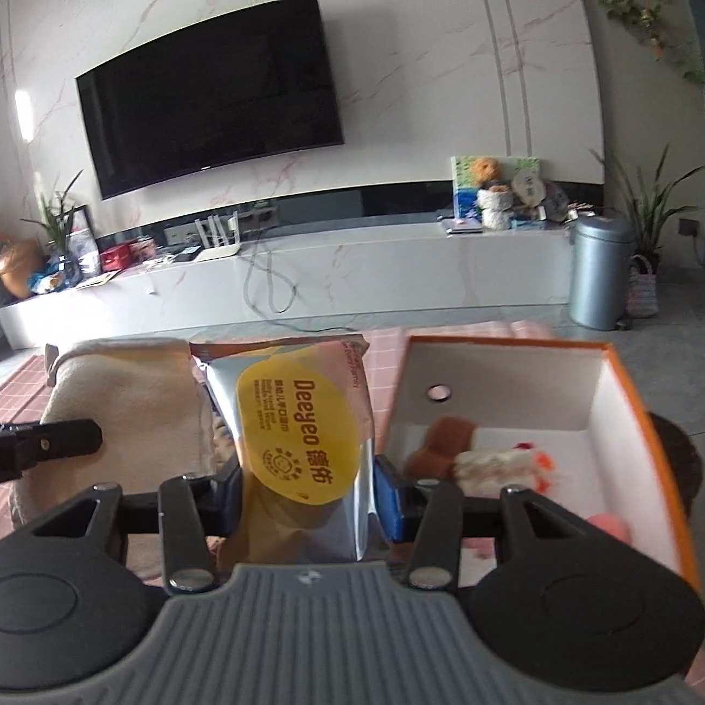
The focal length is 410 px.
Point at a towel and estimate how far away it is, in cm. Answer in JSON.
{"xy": [129, 401], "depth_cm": 22.1}
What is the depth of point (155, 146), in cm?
156.0
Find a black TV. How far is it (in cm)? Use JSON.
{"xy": [211, 97], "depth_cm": 141.0}
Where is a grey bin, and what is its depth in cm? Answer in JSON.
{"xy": [598, 271], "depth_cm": 118.5}
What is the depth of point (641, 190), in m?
1.29
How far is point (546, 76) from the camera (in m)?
1.18
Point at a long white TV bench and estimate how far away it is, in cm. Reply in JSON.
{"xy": [319, 271], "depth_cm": 160.9}
